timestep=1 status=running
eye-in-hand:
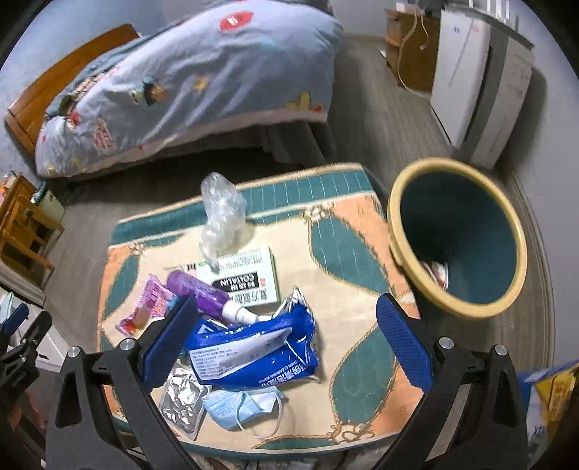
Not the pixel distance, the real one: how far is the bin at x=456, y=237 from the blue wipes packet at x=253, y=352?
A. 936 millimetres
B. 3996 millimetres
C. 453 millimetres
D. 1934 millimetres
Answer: C. 453 millimetres
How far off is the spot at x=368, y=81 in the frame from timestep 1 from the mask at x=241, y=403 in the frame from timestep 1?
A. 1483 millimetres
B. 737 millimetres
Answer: A. 1483 millimetres
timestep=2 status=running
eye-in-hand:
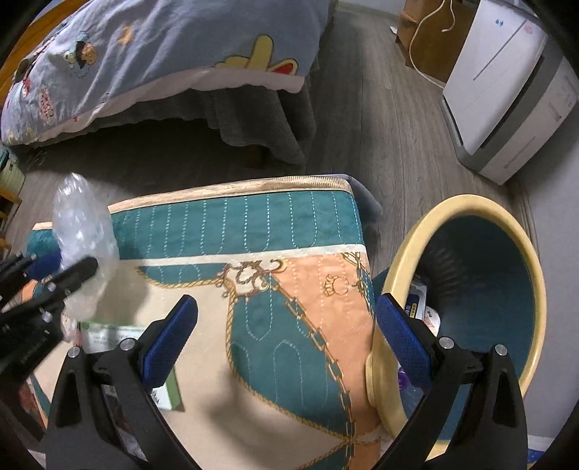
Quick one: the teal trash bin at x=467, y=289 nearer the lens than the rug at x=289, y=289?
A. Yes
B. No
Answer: B. No
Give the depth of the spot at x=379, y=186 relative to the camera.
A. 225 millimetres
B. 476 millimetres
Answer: B. 476 millimetres
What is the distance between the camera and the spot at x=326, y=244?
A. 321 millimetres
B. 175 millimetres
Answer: B. 175 millimetres
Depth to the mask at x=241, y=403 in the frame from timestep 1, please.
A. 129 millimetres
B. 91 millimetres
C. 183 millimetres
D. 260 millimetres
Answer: C. 183 millimetres
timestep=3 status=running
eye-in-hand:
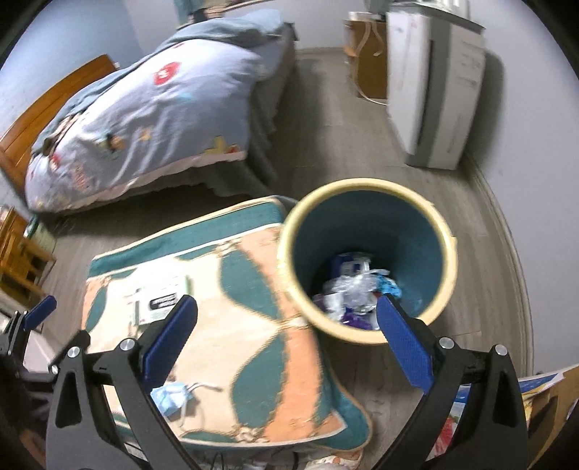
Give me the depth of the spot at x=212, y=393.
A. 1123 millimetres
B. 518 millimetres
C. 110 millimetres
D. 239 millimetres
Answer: D. 239 millimetres
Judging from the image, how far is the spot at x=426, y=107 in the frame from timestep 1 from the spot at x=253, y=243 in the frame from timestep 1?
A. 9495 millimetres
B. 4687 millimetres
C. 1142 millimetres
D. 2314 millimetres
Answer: C. 1142 millimetres
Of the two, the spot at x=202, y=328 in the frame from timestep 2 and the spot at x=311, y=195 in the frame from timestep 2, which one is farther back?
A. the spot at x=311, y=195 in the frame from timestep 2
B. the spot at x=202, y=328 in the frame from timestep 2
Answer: A. the spot at x=311, y=195 in the frame from timestep 2
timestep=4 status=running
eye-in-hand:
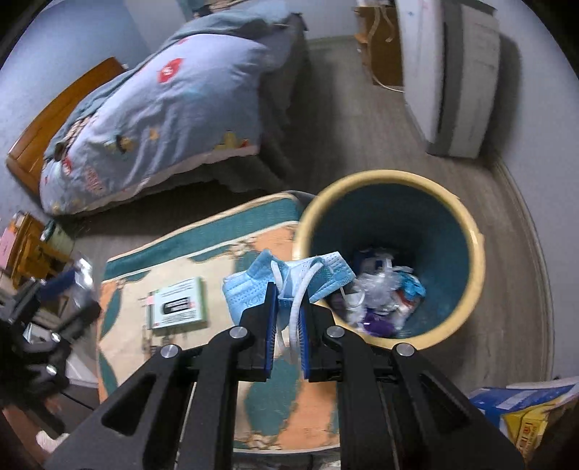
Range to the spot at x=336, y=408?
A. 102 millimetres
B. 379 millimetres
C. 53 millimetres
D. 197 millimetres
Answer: D. 197 millimetres
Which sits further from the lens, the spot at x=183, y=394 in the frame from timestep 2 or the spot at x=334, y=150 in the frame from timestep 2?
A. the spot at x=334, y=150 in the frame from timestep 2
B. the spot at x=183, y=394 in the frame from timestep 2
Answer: A. the spot at x=334, y=150 in the frame from timestep 2
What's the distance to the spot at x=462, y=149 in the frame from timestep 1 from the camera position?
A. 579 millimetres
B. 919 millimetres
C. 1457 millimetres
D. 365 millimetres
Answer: A. 579 millimetres
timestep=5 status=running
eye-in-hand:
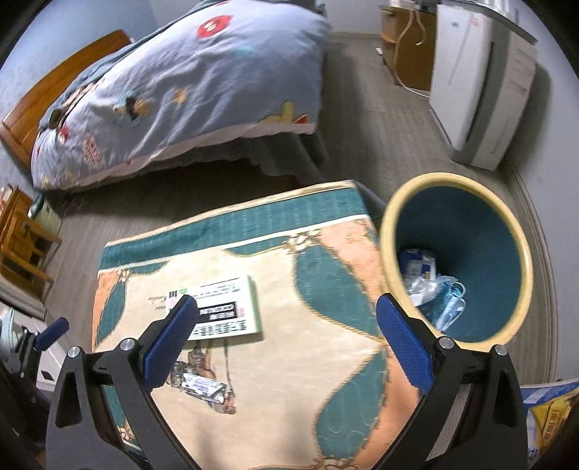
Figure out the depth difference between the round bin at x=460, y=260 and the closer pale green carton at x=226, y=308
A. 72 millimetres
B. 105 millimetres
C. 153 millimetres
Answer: B. 105 millimetres
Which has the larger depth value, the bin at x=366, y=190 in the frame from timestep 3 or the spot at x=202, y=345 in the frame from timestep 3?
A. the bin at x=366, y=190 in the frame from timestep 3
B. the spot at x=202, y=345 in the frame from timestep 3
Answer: A. the bin at x=366, y=190 in the frame from timestep 3
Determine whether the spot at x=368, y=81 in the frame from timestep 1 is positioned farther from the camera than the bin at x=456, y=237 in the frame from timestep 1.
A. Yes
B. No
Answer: A. Yes
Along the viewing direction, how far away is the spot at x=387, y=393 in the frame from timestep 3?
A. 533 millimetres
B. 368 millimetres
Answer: B. 368 millimetres
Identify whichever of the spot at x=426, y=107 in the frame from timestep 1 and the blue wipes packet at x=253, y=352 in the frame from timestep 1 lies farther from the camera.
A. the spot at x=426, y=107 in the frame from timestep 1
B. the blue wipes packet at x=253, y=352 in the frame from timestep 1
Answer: A. the spot at x=426, y=107 in the frame from timestep 1
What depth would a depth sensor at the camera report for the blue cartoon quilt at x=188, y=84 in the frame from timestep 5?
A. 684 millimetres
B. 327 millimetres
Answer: B. 327 millimetres
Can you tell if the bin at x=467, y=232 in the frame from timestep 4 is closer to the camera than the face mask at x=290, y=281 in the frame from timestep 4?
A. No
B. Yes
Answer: A. No
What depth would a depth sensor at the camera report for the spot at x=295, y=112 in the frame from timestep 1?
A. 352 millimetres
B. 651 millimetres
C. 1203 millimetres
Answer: A. 352 millimetres
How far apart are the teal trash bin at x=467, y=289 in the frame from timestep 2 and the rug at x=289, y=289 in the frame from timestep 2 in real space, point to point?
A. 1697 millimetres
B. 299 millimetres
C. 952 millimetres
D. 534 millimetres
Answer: B. 299 millimetres
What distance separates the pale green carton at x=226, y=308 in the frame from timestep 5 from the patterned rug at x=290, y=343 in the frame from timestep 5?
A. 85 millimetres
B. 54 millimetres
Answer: A. 85 millimetres
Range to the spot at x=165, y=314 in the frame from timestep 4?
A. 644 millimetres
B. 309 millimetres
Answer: B. 309 millimetres
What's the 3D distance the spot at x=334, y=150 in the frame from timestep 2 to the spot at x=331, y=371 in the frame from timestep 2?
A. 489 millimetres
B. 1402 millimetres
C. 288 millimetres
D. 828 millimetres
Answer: A. 489 millimetres
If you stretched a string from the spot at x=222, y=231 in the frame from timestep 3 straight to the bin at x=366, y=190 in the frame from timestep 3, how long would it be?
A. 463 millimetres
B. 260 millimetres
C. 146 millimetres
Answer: B. 260 millimetres
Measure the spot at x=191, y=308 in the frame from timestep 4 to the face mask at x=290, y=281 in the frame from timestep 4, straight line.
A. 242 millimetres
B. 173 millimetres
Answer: A. 242 millimetres
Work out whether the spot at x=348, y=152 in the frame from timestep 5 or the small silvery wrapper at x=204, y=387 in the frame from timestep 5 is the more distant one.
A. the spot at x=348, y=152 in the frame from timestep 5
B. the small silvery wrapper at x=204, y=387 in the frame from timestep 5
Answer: A. the spot at x=348, y=152 in the frame from timestep 5
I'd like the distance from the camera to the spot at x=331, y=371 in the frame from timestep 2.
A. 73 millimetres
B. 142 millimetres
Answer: B. 142 millimetres
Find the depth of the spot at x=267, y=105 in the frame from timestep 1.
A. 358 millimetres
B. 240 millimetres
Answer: A. 358 millimetres
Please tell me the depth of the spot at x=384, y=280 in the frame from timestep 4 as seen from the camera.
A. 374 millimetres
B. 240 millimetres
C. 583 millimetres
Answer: A. 374 millimetres
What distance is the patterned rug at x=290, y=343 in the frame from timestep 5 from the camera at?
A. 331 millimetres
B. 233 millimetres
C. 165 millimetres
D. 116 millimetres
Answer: B. 233 millimetres
